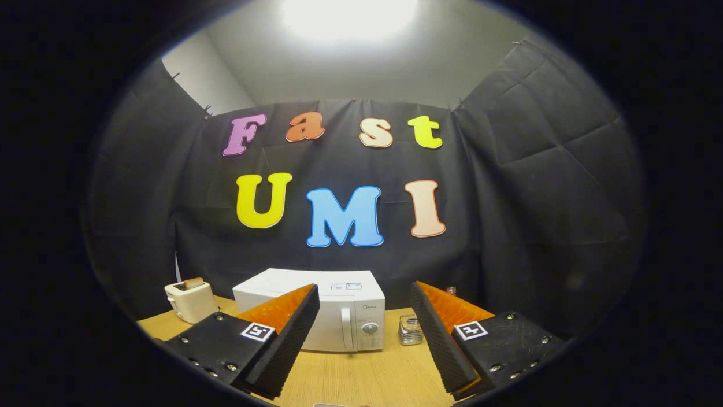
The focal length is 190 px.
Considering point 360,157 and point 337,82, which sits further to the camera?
point 337,82

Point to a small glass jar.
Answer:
(410, 330)

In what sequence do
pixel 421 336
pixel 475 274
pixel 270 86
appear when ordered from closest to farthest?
pixel 421 336, pixel 475 274, pixel 270 86

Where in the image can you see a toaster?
(191, 300)

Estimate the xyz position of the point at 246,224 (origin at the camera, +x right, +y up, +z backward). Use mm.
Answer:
(-550, -106, -781)

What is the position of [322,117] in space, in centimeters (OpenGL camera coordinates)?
(-22.5, 56.4, -95.7)

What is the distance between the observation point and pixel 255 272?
729mm

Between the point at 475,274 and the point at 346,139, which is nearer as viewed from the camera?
the point at 475,274

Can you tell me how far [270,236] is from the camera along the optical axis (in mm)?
786

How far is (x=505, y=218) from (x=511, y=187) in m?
0.142

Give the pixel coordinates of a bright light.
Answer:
(350, 12)

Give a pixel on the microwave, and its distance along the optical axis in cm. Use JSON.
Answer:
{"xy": [324, 310], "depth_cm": 36.0}

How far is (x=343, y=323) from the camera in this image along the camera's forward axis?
355 millimetres

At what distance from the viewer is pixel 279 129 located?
92.1 cm

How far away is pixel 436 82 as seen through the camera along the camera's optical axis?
1.613m

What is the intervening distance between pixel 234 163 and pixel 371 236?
84.4 cm

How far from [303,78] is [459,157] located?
203.6 centimetres

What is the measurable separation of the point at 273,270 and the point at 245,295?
25.0 centimetres

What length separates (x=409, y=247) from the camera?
2.552 ft

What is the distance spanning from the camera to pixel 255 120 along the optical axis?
3.009 ft

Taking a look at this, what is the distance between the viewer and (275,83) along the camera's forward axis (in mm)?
1705
